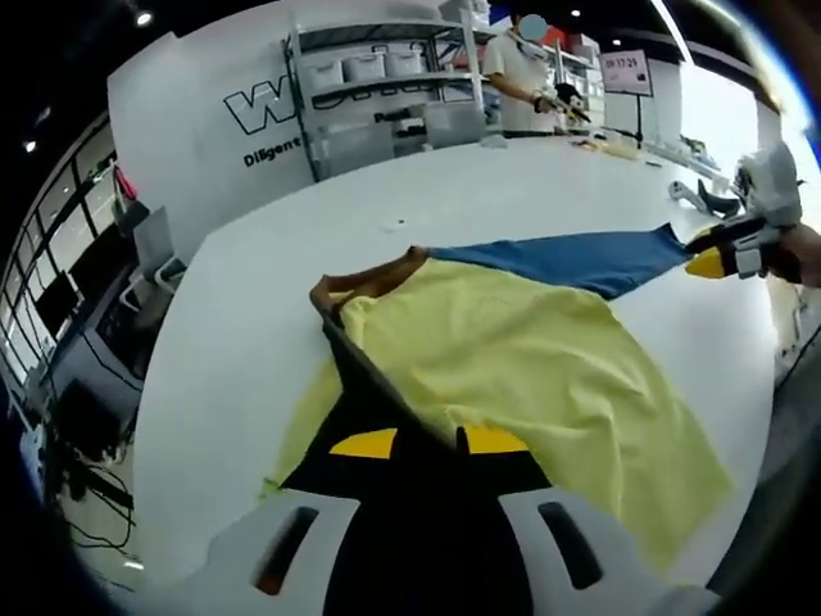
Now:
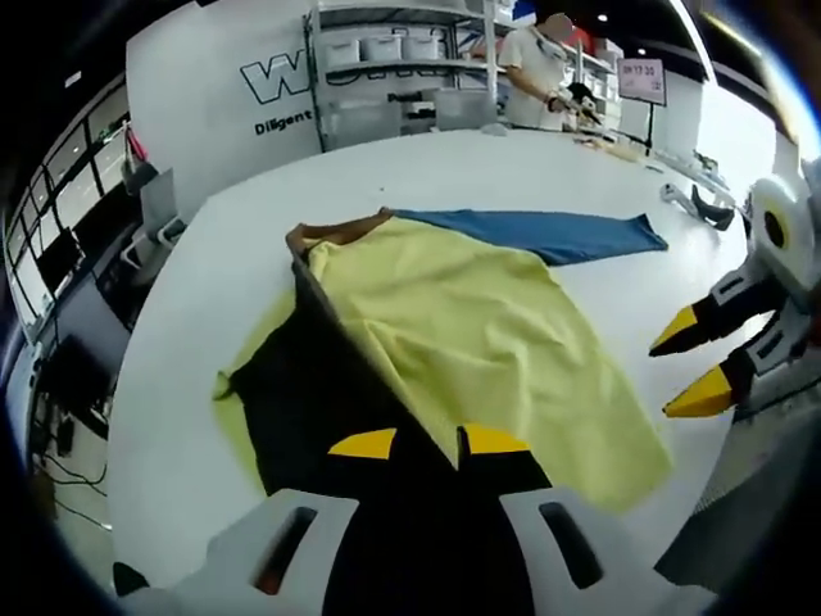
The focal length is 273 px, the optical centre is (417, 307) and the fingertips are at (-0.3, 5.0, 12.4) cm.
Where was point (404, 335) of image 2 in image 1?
[492, 417]
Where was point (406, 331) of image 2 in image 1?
[492, 412]
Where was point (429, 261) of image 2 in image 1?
[487, 312]
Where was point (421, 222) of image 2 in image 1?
[461, 263]
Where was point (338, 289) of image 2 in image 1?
[389, 358]
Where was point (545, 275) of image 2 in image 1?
[609, 314]
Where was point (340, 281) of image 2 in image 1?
[388, 347]
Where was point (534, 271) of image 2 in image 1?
[596, 311]
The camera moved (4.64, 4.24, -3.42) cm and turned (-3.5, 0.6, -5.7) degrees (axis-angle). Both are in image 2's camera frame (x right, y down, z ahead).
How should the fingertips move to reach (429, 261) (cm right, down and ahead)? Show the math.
Match in image 1: (487, 312)
Lens distortion: small
Without the rotation = (487, 312) rotated by (3.5, -0.6, 5.7) degrees = (484, 302)
Shift in x = 484 - 429 = 55 px
Pixels from centre = 484 - 417 = 67 px
Depth = (focal length * move right - pixels from centre * move ahead) / shift = (273 * 4.64 - 67 * (-3.42)) / 55 = (1266.72 - (-229.14)) / 55 = 1495.86 / 55 = 27.2 cm
Right of the camera = (x - centre x) * depth / focal length = (429 - 417) * 27.2 / 273 = 1.2 cm
Down from the camera = (y - centre y) * depth / focal length = (261 - 307) * 27.2 / 273 = -4.6 cm
Offset = (right, down, depth) - fingertips = (1.2, -4.6, 27.2) - (-0.3, 5.0, 12.4) = (1.5, -9.6, 14.8) cm
Between the fingers? no
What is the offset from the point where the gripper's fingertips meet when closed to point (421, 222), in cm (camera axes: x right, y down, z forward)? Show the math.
Match in image 1: (461, 263)
Lens distortion: small
Without the rotation = (461, 263) rotated by (3.5, -0.6, 5.7) degrees = (464, 250)
Shift in x = 464 - 421 = 43 px
Pixels from centre = 464 - 417 = 47 px
Depth = (focal length * move right - pixels from centre * move ahead) / shift = (273 * 4.64 - 47 * (-3.42)) / 43 = (1266.72 - (-160.74)) / 43 = 1427.46 / 43 = 33.2 cm
Right of the camera: about 0.5 cm
Down from the camera: about -10.7 cm
Offset = (right, down, depth) - fingertips = (0.5, -10.7, 33.2) - (-0.3, 5.0, 12.4) = (0.8, -15.7, 20.8) cm
Between the fingers? no
